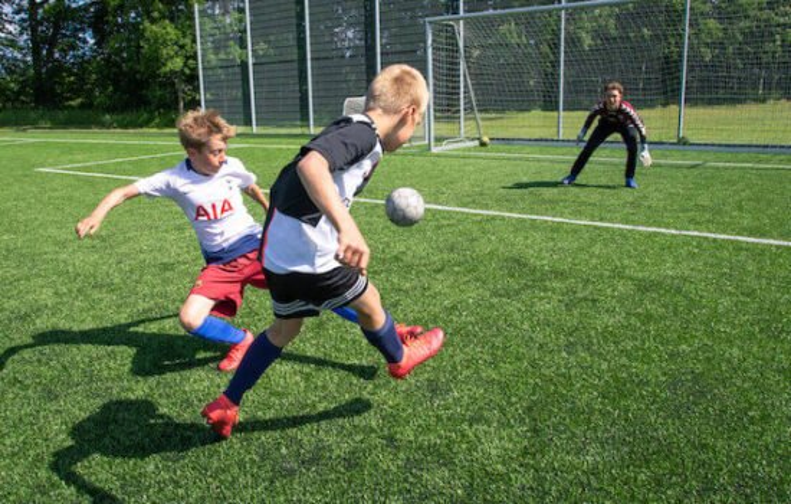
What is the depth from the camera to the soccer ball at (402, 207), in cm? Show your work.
Opposite edges: (384, 207), (425, 207)
True size across the line of sight ≈ 21.3 cm
Size in the image = 425 - 384 = 41 px
Focal length ≈ 570 px
Distance = focal length · true size / size in the image = 570 · 21.3 / 41 = 296.1 cm
